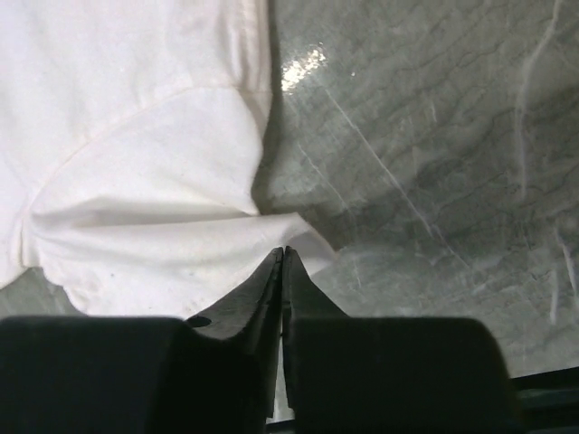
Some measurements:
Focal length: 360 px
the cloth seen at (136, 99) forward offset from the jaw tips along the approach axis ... 2.6 in.
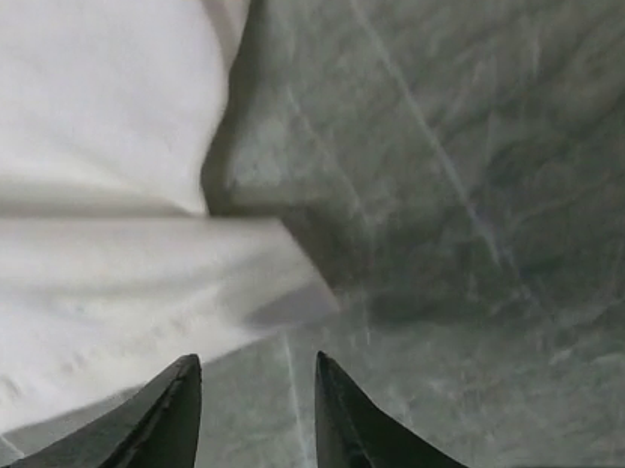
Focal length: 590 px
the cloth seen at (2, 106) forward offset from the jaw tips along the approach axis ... 2.4 in.
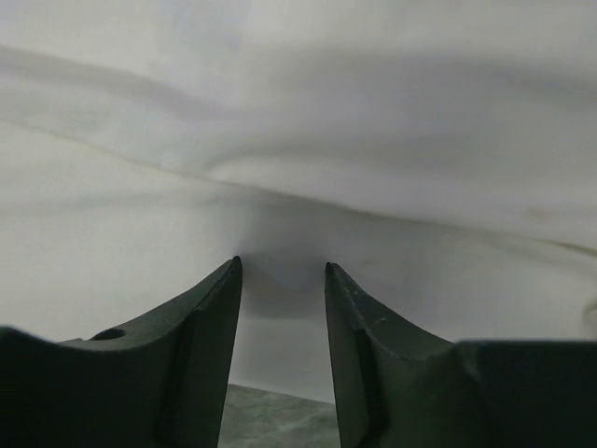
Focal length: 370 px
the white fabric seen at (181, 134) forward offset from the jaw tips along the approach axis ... 1.3 in.
